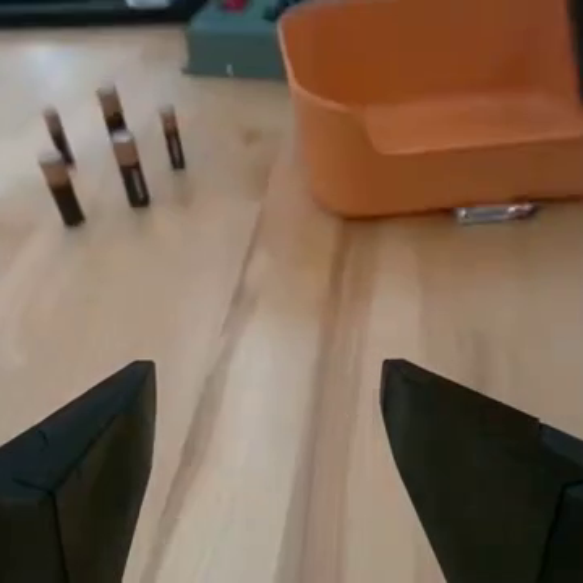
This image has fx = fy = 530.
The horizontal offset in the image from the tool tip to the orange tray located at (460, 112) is 16.1 centimetres to the right.
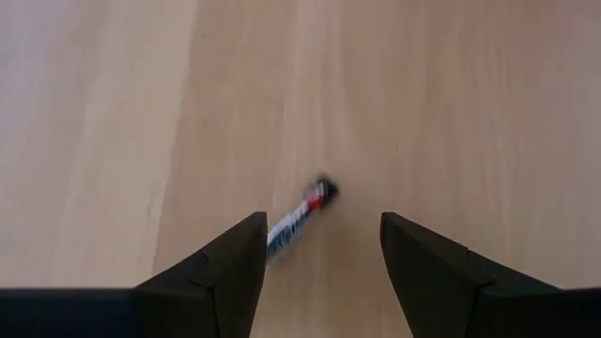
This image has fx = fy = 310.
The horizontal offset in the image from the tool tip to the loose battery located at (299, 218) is 1.2 centimetres to the left.
